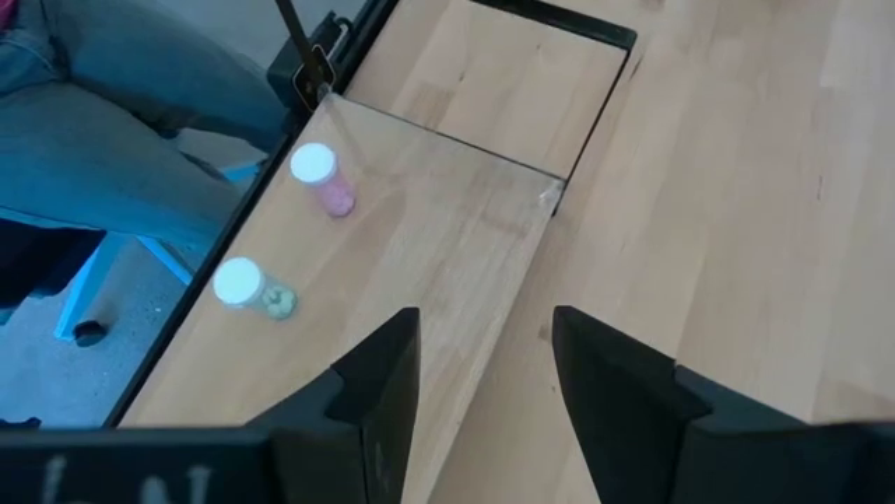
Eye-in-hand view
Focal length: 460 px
the small white-capped medicine bottle at (x=246, y=289) approach depth from the gripper tips: 12.7 cm
distance, fingertips to the pink bottle at (x=315, y=163): 19.3 cm
L/R offset from the gripper to the small white-capped medicine bottle at (x=246, y=289): left 11.8 cm
